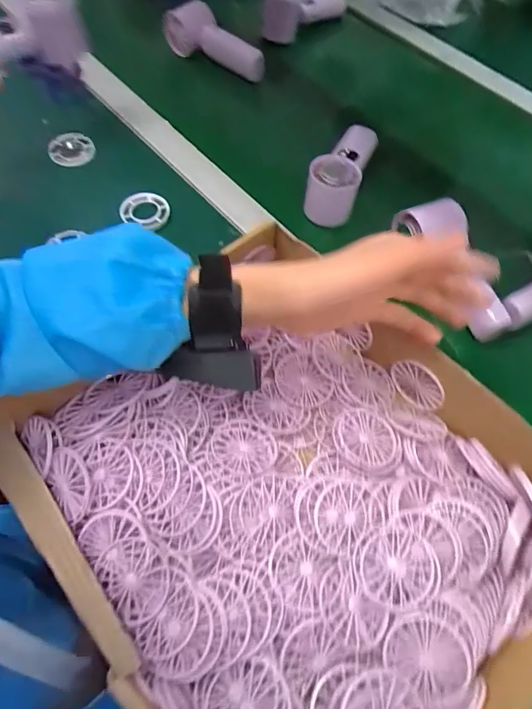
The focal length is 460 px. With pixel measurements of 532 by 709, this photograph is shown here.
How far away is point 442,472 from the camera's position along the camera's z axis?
35.3cm

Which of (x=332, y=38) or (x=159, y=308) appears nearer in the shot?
(x=159, y=308)

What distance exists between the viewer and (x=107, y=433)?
334 mm

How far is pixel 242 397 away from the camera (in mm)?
382

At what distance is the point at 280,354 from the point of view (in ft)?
1.335

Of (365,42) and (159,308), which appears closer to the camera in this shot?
(159,308)

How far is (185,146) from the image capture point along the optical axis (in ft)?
1.787

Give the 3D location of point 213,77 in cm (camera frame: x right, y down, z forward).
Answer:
(-7.6, -40.3, 66.4)

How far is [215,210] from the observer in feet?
1.637

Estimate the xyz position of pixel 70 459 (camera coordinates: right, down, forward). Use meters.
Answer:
(-0.136, 0.073, 0.316)

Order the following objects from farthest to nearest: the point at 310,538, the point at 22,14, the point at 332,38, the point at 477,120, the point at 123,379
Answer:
the point at 477,120
the point at 332,38
the point at 22,14
the point at 123,379
the point at 310,538

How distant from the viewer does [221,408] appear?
1.236ft

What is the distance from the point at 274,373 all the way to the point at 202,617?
0.192 meters

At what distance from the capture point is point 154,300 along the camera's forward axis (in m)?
0.286

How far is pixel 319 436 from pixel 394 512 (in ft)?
0.292

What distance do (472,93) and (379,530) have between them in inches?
30.53

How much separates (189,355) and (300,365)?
0.380 feet

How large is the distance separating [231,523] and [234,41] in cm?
59.5

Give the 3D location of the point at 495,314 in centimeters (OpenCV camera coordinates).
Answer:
(21.4, -3.7, 42.5)

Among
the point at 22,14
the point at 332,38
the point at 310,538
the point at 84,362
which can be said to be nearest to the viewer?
the point at 84,362

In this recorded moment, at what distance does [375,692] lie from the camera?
0.275 meters

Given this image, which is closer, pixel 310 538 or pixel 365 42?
pixel 310 538

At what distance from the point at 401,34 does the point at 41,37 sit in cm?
51.2
